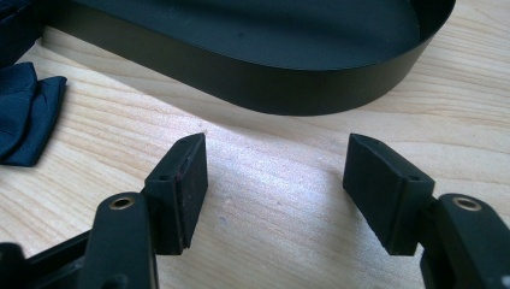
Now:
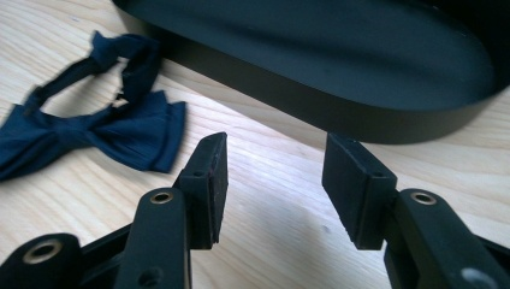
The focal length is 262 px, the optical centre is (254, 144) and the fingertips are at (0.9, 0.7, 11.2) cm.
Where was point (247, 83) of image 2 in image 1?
[147, 54]
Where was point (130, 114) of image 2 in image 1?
out of view
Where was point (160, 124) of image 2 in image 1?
[21, 105]
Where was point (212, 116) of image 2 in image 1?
[99, 93]
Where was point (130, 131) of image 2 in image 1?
out of view
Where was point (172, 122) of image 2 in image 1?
[41, 102]
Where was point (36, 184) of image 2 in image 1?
out of view
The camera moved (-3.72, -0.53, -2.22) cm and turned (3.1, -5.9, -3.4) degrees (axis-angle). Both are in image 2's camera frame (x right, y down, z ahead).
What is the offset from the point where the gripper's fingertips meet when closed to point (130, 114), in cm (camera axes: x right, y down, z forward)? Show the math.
Match in image 1: out of view, so can't triangulate
Depth by eye ≈ 15.3 cm
Right of the camera = (x − centre x) × depth ÷ focal length = (130 − 254) × 15.3 ÷ 262 = -7.2 cm
Down from the camera = (y − centre y) × depth ÷ focal length = (114 − 144) × 15.3 ÷ 262 = -1.8 cm
From the fingertips = (right, down, depth) − fingertips = (-7.2, -1.8, 15.3) − (0.9, 0.7, 11.2) = (-8.1, -2.5, 4.1) cm
Between the fingers? no
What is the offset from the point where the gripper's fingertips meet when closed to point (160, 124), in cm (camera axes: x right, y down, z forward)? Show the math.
Match in image 1: (21, 105)
Lens distortion: small
With the camera's turn undone = (21, 105) rotated by (-3.1, 5.9, 3.4) degrees = (69, 110)
Shift in x = 69 − 160 = -91 px
Pixels from centre = 69 − 254 = -185 px
Depth = (focal length × move right − pixels from centre × move ahead) ÷ shift = (262 × (-3.72) − (-185) × (-2.22)) ÷ (-91) = (-974.64 − 410.7) ÷ (-91) = -1385.34 ÷ (-91) = 15.2 cm
Right of the camera = (x − centre x) × depth ÷ focal length = (160 − 254) × 15.2 ÷ 262 = -5.5 cm
Down from the camera = (y − centre y) × depth ÷ focal length = (124 − 144) × 15.2 ÷ 262 = -1.2 cm
From the fingertips = (right, down, depth) − fingertips = (-5.5, -1.2, 15.2) − (0.9, 0.7, 11.2) = (-6.4, -1.9, 4.0) cm
Between the fingers? no
